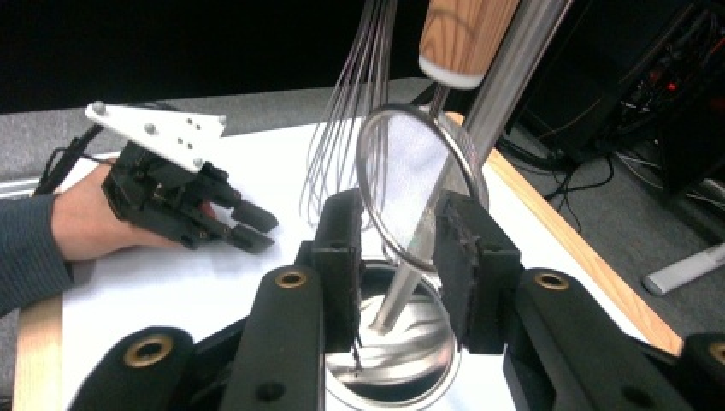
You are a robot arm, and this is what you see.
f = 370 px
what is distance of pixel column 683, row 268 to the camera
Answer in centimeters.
128.8 cm or so.
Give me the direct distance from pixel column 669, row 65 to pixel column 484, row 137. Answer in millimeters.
Looks like 1938 mm.
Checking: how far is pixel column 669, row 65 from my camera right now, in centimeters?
155.2 cm or so.
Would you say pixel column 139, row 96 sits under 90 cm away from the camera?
No
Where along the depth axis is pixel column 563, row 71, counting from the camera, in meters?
Approximately 1.421 m.
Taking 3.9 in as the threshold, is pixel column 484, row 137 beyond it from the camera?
Yes
